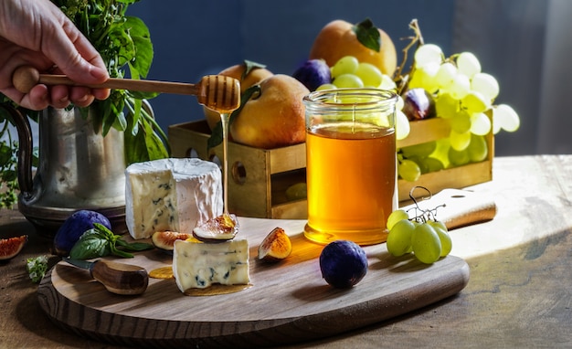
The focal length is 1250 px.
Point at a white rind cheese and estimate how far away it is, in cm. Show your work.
Location: (171, 195)
Endpoints: (125, 206), (221, 183)
Size in the image = sqrt((221 - 125)^2 + (206 - 183)^2) = 99 px
Actual size: about 7.9 cm
Depth = focal length * actual size / size in the image = 1250 * 7.9 / 99 = 99.7 cm
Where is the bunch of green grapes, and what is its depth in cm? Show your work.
Location: (458, 108)
Endpoints: (453, 55), (461, 164)
Size in the image = sqrt((461 - 453)^2 + (164 - 55)^2) = 109 px
Actual size: about 10.5 cm
Depth = focal length * actual size / size in the image = 1250 * 10.5 / 109 = 120.4 cm
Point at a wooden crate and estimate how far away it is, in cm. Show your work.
Location: (289, 170)
Endpoints: (174, 156), (492, 167)
Size in the image = sqrt((492 - 174)^2 + (167 - 156)^2) = 318 px
Actual size: about 28.1 cm
Depth = focal length * actual size / size in the image = 1250 * 28.1 / 318 = 110.5 cm
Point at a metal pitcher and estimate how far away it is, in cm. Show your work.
Location: (69, 170)
Endpoints: (41, 113), (114, 229)
Size in the image = sqrt((114 - 41)^2 + (229 - 113)^2) = 137 px
Actual size: about 11.3 cm
Depth = focal length * actual size / size in the image = 1250 * 11.3 / 137 = 103.1 cm
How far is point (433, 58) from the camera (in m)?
1.208
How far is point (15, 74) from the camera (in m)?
0.996
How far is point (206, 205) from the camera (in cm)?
100.4
